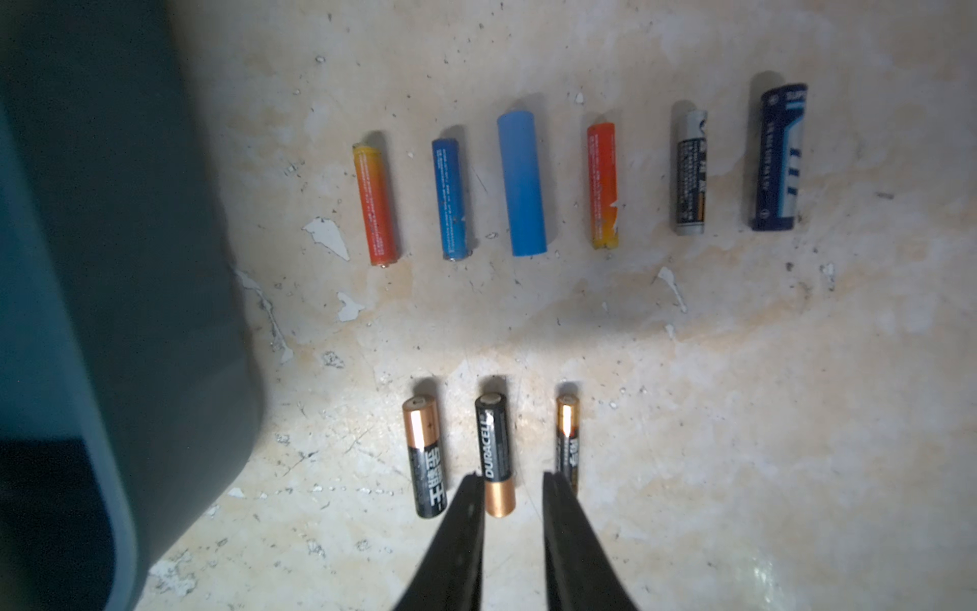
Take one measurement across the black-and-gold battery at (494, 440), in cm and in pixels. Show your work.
Actual size ≈ 5.1 cm
Edge pixels: (490, 392), (501, 516)
Size in the image = sqrt((501 - 490)^2 + (516 - 392)^2) = 124 px
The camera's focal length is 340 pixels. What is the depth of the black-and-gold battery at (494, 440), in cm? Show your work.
Depth = focal length * actual size / size in the image = 340 * 5.1 / 124 = 14.0 cm
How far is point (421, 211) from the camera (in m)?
0.14
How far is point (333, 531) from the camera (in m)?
0.17
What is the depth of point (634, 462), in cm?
15.6
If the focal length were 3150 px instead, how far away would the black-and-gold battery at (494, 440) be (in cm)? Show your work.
Depth = focal length * actual size / size in the image = 3150 * 5.1 / 124 = 129.6 cm
